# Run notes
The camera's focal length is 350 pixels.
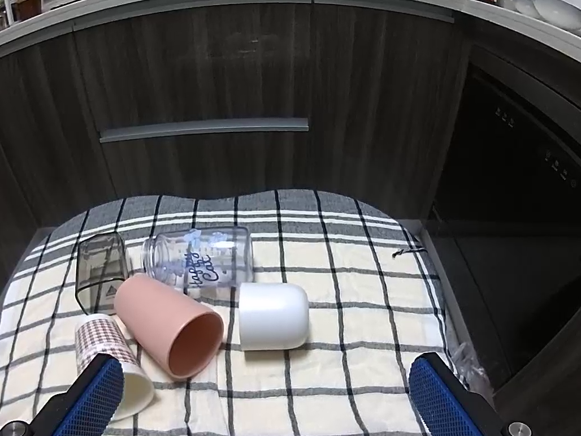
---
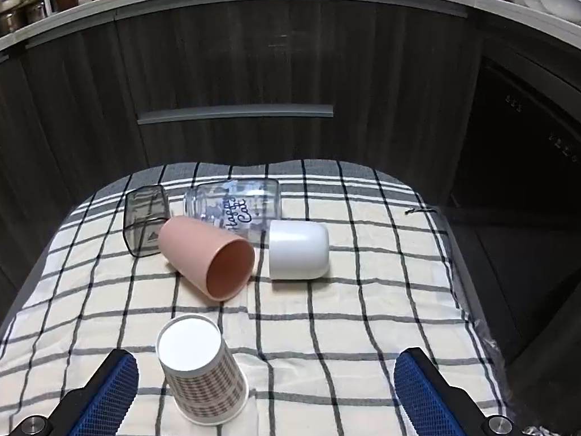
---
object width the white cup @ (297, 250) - 7 centimeters
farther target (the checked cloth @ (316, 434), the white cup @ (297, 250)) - the white cup
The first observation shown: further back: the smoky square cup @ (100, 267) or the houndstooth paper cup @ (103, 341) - the smoky square cup
